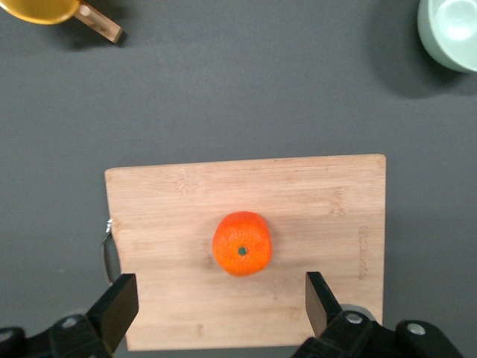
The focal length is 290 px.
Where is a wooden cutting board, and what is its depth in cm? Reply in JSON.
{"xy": [320, 205], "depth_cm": 34.3}
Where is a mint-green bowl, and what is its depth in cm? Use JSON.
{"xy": [446, 22], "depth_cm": 31.4}
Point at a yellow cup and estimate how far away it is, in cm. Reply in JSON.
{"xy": [43, 14], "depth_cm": 27.3}
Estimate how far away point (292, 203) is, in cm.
34.4
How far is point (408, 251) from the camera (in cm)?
36.4
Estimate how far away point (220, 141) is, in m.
0.348
